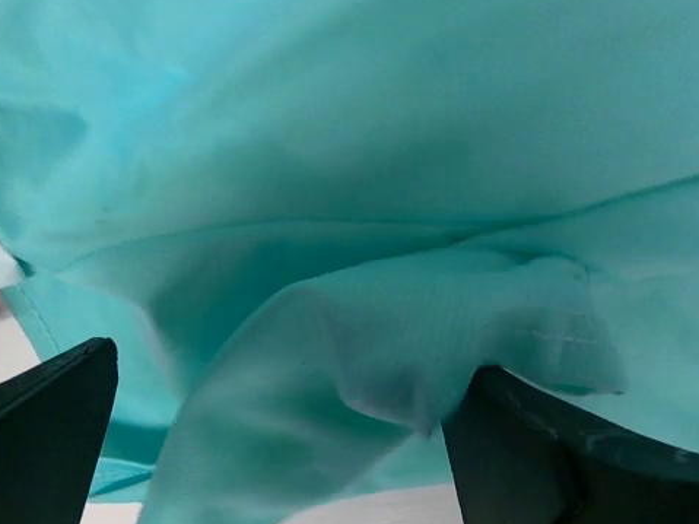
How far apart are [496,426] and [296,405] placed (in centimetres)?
6.2

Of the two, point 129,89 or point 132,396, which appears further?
point 132,396

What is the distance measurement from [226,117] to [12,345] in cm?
15.1

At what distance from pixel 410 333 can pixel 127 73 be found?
115 mm

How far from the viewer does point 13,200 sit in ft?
0.617

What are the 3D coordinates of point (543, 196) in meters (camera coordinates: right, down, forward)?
(0.053, -0.018, 0.164)

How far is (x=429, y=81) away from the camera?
0.157 meters

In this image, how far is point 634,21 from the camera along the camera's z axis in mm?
144

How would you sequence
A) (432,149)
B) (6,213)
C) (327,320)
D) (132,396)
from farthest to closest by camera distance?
(132,396) > (6,213) > (432,149) > (327,320)

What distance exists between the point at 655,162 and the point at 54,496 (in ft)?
0.531

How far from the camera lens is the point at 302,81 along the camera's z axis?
15.9 centimetres

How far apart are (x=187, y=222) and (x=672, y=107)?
0.451ft

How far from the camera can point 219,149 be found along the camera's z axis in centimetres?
17.0

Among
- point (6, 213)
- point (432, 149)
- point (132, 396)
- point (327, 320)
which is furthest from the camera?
point (132, 396)

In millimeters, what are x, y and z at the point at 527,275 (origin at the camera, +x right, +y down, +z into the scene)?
(45, 3, 150)

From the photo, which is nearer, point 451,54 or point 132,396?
point 451,54

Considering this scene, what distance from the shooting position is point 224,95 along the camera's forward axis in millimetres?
164

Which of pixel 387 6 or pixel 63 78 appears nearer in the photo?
pixel 387 6

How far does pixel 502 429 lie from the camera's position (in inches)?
4.04

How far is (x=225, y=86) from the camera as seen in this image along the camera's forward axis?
16.3 centimetres

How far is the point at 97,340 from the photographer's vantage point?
5.32 inches

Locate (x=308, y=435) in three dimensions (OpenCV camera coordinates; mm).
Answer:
(-11, 48, 155)

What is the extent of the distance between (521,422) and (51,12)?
16.9 cm
